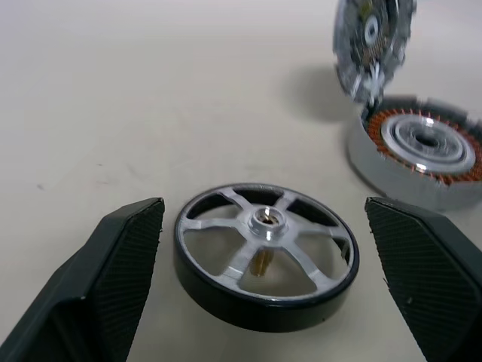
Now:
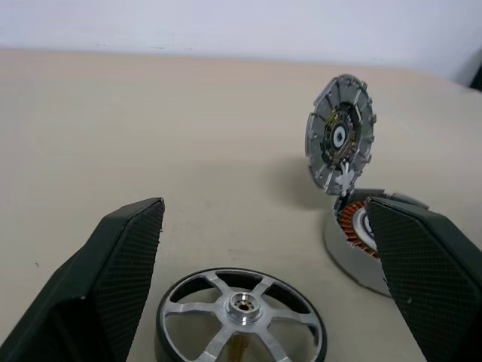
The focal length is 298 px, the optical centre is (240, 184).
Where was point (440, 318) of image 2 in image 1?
on the gripper
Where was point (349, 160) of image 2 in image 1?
[379, 60]
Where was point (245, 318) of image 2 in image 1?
[270, 233]
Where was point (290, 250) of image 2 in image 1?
[311, 164]
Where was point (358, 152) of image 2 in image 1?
[391, 50]
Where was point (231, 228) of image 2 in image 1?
[245, 142]
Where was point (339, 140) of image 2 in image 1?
[370, 35]
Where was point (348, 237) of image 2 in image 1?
[377, 147]
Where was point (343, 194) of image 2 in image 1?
[371, 103]
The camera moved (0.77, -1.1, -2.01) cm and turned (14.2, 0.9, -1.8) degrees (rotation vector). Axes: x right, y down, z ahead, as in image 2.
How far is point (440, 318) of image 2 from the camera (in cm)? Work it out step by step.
Match in image 1: it moves with the camera, so can't triangulate
Depth ~ 6.7 cm
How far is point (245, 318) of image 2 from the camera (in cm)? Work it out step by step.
Match in image 1: (270, 233)
Lens distortion: small
With the camera's turn undone = (270, 233) rotated by (-14.2, -0.9, 1.8) degrees = (264, 315)
Shift in x = 264 - 245 = 19 px
Pixels from centre = 264 - 240 = 24 px
Depth = (focal length * move right - pixels from centre * move ahead) / shift = (298 * 0.77 - 24 * (-2.01)) / 19 = (229.46 - (-48.24)) / 19 = 277.7 / 19 = 14.6 cm
